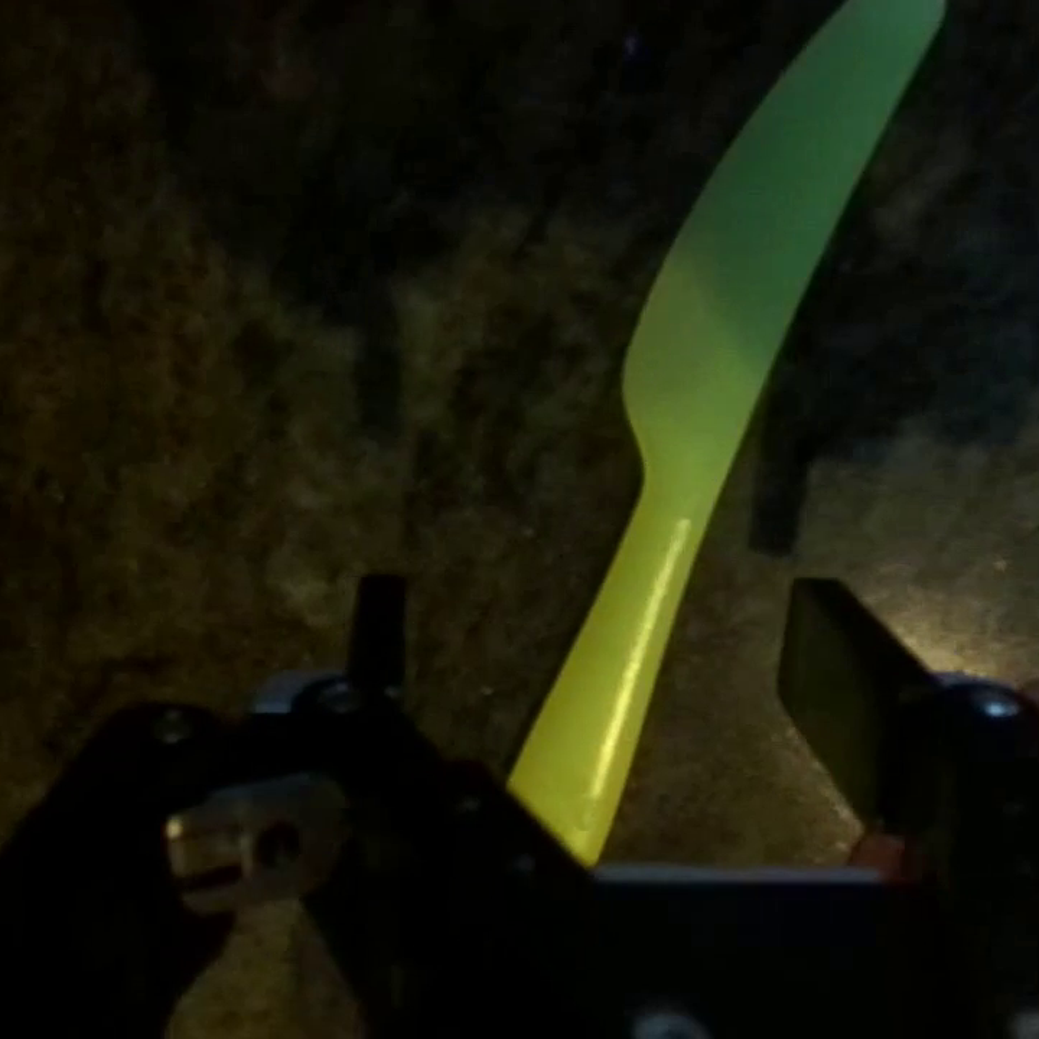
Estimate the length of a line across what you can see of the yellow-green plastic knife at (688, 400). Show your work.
True span ≈ 2.2 cm
Endpoints: (624, 374), (746, 424)
Span in the image = sqrt((746 - 624)^2 + (424 - 374)^2) = 132 px
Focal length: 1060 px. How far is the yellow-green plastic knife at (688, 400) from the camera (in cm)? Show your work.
Distance = focal length * true span / span in the image = 1060 * 2.2 / 132 = 17.7 cm
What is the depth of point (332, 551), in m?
0.21
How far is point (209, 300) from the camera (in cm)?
19.7
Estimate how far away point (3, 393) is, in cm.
21.8
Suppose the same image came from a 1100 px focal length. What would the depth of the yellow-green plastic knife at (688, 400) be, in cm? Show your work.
Distance = focal length * true span / span in the image = 1100 * 2.2 / 132 = 18.3 cm
